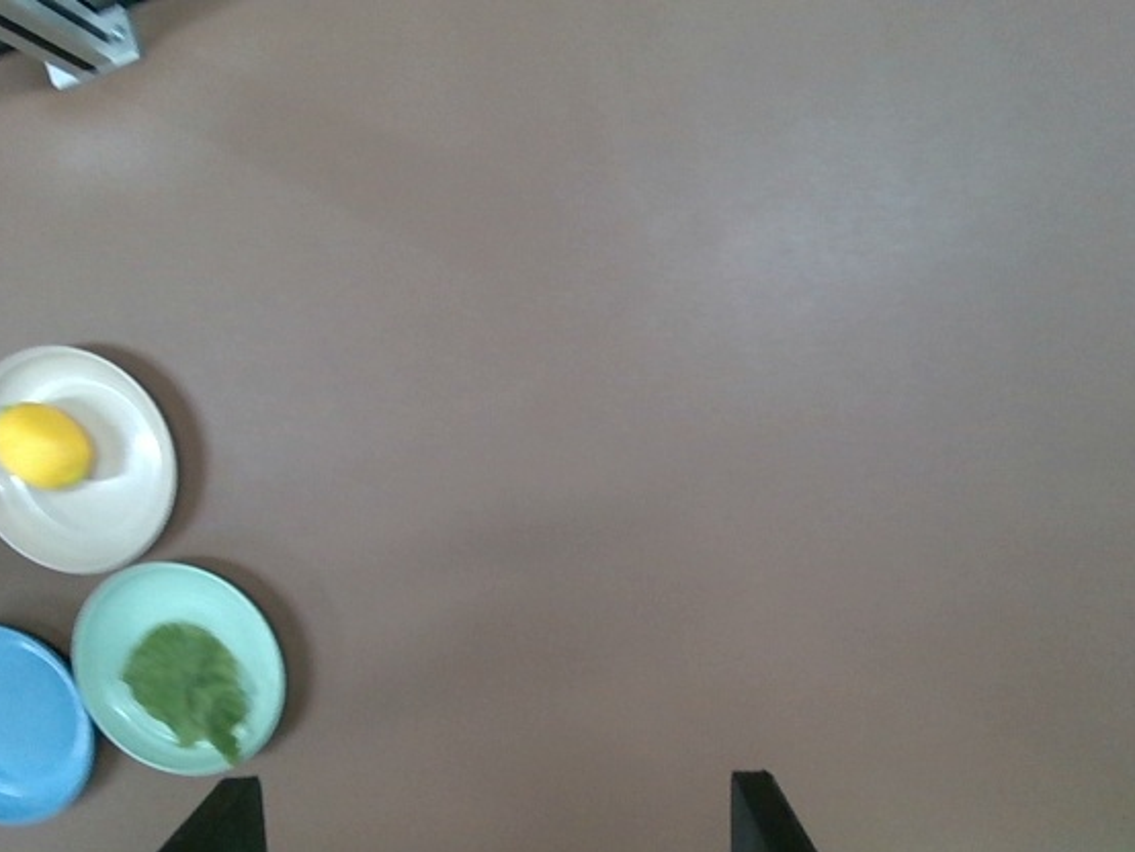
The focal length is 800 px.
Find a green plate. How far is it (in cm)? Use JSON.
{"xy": [150, 594], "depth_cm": 70.6}
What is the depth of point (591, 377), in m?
0.645
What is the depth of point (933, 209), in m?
0.594
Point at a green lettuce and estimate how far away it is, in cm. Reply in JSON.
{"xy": [183, 674], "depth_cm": 70.7}
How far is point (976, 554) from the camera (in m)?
0.630
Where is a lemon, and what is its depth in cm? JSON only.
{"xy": [41, 445], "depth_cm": 62.2}
